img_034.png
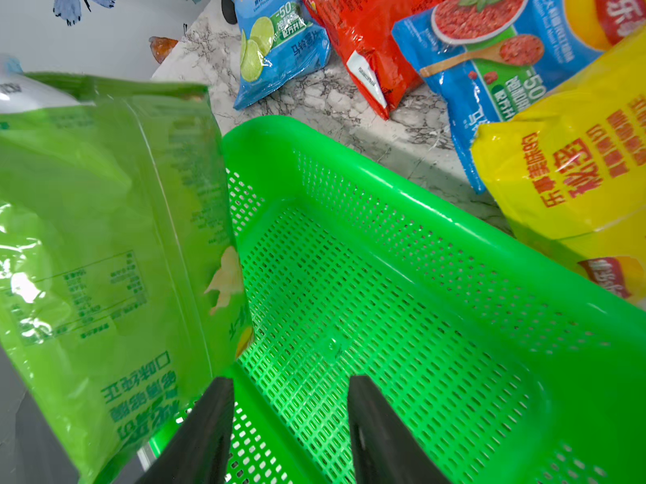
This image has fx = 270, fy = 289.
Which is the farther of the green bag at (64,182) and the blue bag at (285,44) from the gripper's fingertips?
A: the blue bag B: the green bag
A: the blue bag
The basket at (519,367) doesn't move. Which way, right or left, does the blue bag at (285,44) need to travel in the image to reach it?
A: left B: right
B: right
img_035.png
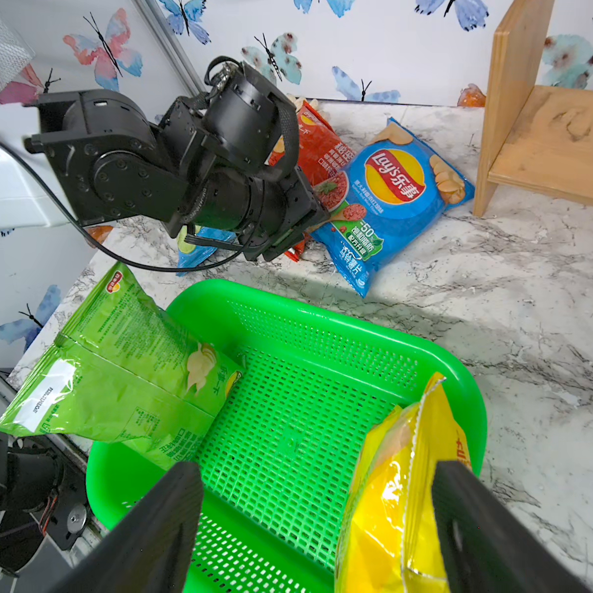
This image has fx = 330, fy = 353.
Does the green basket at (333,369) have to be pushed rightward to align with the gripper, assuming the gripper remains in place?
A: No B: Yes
A: No
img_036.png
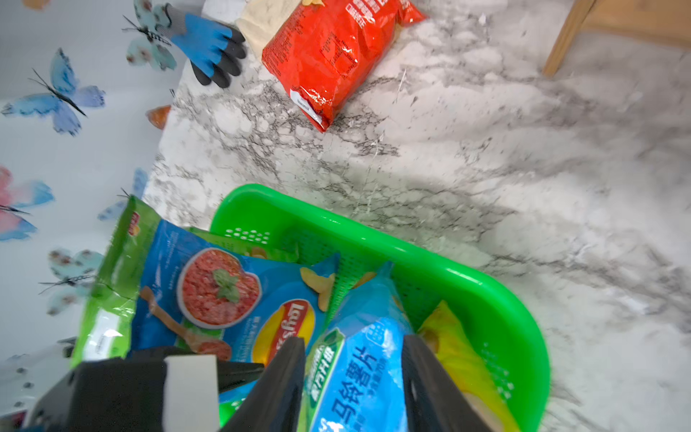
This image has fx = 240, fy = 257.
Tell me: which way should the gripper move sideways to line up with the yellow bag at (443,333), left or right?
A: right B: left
A: right
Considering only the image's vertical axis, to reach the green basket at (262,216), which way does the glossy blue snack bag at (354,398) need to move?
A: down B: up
B: up
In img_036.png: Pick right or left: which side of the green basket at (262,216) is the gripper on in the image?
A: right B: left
A: right
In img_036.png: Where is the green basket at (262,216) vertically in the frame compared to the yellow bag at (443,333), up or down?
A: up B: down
A: up
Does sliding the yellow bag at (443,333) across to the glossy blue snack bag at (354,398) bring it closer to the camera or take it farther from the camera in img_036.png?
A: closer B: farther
A: closer
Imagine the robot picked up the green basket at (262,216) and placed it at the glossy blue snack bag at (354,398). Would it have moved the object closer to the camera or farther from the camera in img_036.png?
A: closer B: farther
A: closer
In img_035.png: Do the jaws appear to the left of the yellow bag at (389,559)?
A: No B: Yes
B: Yes
